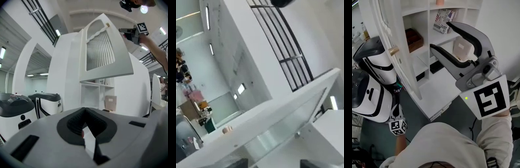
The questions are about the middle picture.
Along the camera's viewing axis, point column 266, row 63 is 6 feet out.
The distance from the camera to point column 306, row 78 exceeds that to point column 264, row 75 by 2 feet.
The distance between the lens and point column 214, row 85 is 20 feet.
Of the pair point column 224, row 82 and point column 249, row 24, the one farther out is point column 224, row 82.
